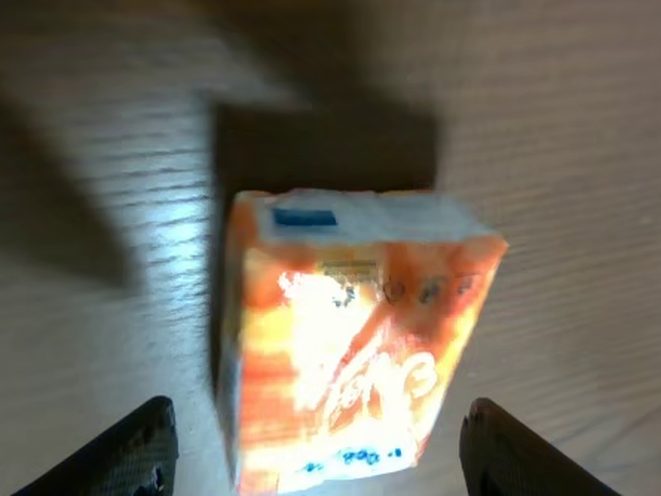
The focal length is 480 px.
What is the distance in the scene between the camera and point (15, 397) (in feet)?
0.356

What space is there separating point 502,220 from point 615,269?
0.195ft

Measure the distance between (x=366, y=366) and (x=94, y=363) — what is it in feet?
0.213

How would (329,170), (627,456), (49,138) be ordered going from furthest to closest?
(627,456) → (329,170) → (49,138)

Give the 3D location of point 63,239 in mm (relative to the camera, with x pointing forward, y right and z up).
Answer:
(92, -52, 2)

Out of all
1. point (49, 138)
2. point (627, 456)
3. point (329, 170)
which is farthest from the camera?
point (627, 456)

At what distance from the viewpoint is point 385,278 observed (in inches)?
3.35

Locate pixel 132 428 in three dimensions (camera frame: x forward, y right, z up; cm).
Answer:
(7.8, -3.3, -3.0)

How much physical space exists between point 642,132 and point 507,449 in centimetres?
10.1

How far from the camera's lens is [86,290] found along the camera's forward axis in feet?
0.328

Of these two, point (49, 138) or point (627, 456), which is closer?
point (49, 138)

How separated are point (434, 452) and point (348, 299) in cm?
13.4

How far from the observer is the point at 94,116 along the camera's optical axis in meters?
0.082

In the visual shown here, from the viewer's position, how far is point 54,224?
9.0 centimetres

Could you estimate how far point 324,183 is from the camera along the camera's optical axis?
0.347ft

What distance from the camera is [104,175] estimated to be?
0.290 ft

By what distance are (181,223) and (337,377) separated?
0.044 meters

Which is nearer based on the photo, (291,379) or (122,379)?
(291,379)

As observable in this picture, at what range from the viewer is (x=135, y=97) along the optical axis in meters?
0.083

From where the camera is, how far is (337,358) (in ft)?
0.296

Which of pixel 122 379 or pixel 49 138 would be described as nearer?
pixel 49 138

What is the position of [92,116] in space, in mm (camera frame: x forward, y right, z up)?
(82, -41, 23)
